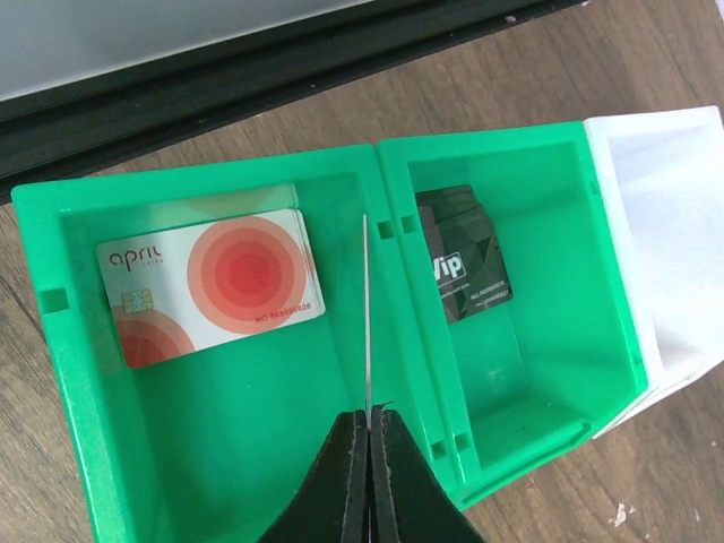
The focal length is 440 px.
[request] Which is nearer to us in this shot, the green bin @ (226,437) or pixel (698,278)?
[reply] The green bin @ (226,437)
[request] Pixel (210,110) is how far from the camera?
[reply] Roughly 255 millimeters
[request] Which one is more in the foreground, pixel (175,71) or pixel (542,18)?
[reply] Pixel (175,71)
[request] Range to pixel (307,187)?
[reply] Roughly 178 millimeters
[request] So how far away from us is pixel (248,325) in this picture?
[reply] Roughly 203 millimeters
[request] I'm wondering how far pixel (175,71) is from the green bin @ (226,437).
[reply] Roughly 217 millimeters
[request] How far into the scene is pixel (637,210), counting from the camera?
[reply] Roughly 322 millimeters
